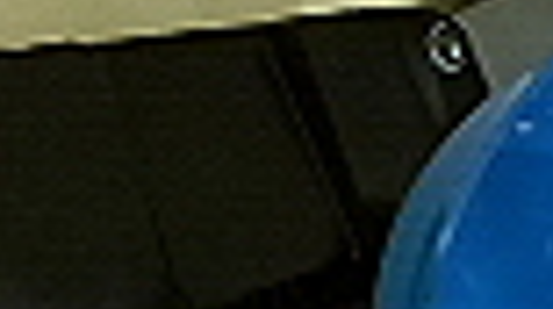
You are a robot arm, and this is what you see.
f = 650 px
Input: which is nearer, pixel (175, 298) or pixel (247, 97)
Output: pixel (175, 298)
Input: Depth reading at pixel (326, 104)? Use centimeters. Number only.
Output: 61
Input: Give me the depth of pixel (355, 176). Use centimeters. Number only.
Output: 60
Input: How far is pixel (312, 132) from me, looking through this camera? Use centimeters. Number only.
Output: 62
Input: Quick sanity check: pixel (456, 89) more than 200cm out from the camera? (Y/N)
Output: N
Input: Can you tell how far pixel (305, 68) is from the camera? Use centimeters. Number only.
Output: 62
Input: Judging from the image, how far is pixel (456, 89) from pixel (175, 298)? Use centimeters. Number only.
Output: 39
